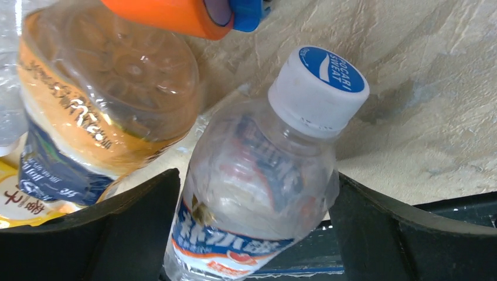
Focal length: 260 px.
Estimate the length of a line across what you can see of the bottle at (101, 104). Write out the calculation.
Real span ~ 6.9 cm
Edges: (25, 106), (198, 103)
Span in the image = sqrt((198 - 25)**2 + (106 - 103)**2) = 173 px
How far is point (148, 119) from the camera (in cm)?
9.3
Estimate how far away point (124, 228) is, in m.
0.078
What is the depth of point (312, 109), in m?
0.085
